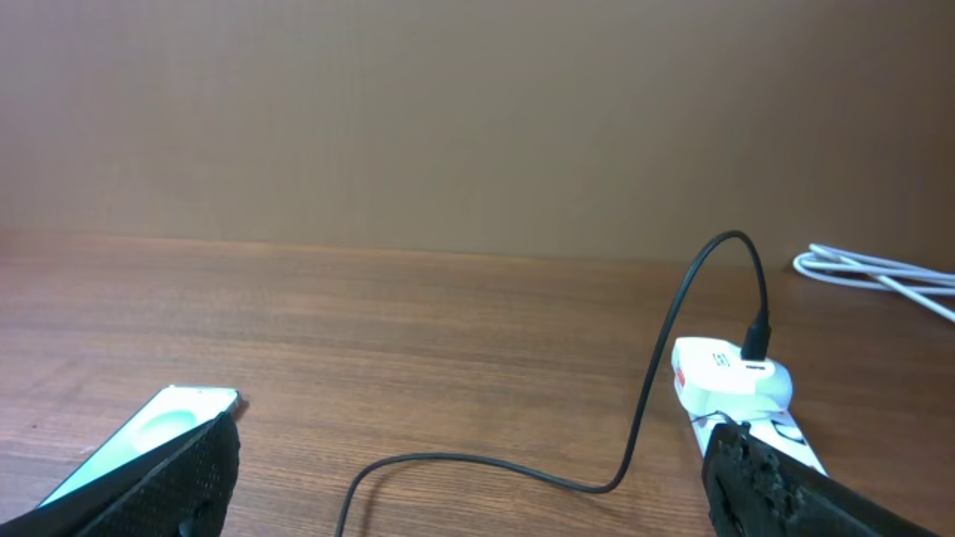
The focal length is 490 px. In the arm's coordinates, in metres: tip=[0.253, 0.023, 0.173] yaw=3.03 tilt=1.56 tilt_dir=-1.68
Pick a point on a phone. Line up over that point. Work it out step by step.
Phone: pixel (181, 407)
Where the gripper would land: below the picture
Gap right in the picture ≈ -0.222 m
Gap up in the picture ≈ 0.213 m
Picture right, in the arm's axes = (cos(yaw), sin(yaw)) = (cos(3.03), sin(3.03)) = (-0.994, 0.111)
Picture up, in the arm's axes = (-sin(yaw), cos(yaw)) = (-0.111, -0.994)
Move = gap right * picture right + gap up * picture up = -0.222 * (-0.994, 0.111) + 0.213 * (-0.111, -0.994) = (0.197, -0.236) m
Target = tip + move = (0.253, 0.023) + (0.197, -0.236) = (0.450, -0.213) m
Length of the move = sqrt(0.197^2 + (-0.236)^2) = 0.307 m
Lined up before the move (within 0.02 m)? 0.307 >= 0.02, so no
